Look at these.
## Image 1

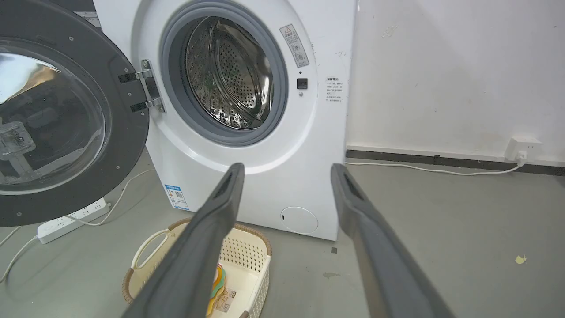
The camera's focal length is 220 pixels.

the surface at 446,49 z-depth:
746 millimeters.
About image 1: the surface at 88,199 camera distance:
525 millimeters.
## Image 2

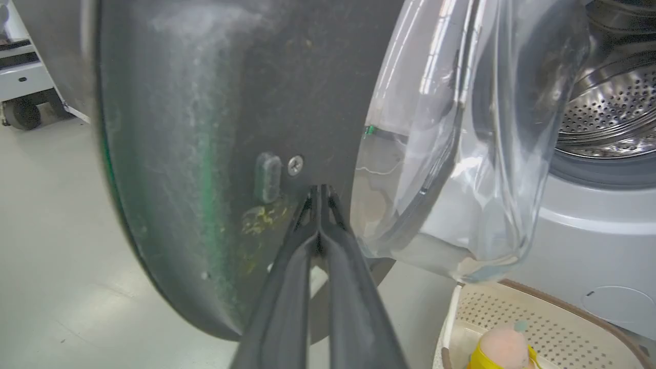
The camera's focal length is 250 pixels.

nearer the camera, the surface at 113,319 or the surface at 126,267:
The surface at 113,319.
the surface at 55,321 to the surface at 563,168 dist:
1101 millimeters.
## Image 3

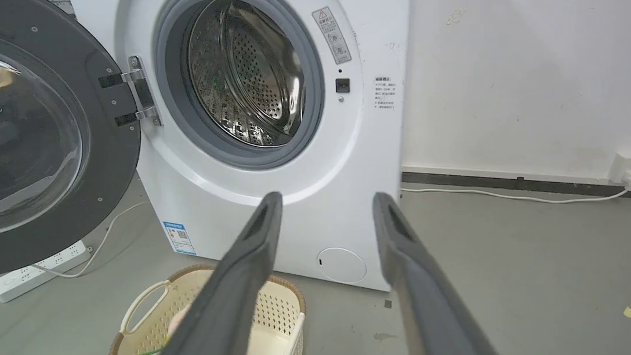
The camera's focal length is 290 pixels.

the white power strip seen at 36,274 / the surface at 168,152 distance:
602 millimeters.
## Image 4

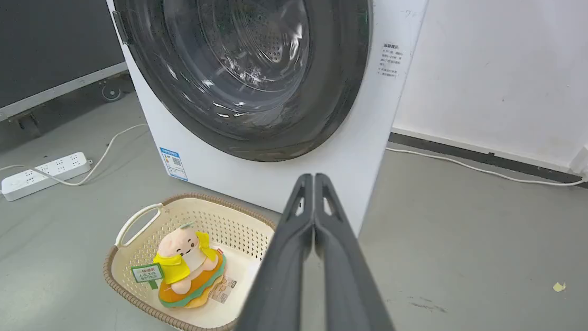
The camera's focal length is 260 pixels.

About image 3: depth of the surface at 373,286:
639 millimeters.
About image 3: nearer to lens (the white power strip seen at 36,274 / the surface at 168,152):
The surface at 168,152.
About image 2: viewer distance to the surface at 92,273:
629 millimeters.
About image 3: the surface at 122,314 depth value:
679 millimeters.
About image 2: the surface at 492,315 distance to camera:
477 millimeters.
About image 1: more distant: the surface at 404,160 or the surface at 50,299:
The surface at 404,160.
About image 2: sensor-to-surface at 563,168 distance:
417 millimeters.
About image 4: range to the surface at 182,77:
551 millimeters.
